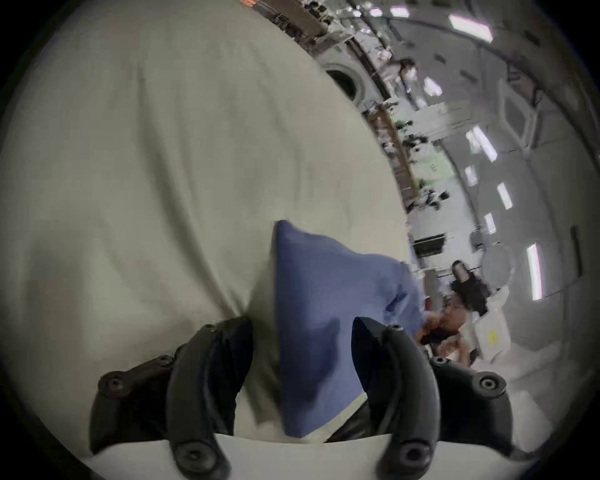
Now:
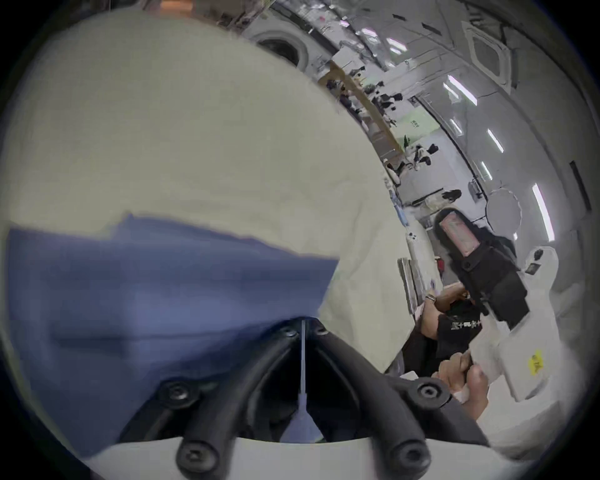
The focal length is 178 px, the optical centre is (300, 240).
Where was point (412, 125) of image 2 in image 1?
[430, 168]
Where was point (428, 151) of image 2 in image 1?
[440, 197]
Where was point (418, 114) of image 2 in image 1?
[438, 158]
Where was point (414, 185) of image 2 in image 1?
[420, 226]
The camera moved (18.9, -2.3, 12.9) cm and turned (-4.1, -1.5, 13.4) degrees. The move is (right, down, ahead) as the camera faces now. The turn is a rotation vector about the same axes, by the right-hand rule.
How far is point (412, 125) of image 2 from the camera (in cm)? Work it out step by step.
Match in image 1: (430, 168)
Lens distortion: too large to triangulate
Depth by eye ≈ 358.0 cm
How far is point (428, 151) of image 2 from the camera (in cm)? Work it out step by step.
Match in image 1: (440, 197)
Lens distortion: too large to triangulate
Depth by eye ≈ 293.2 cm
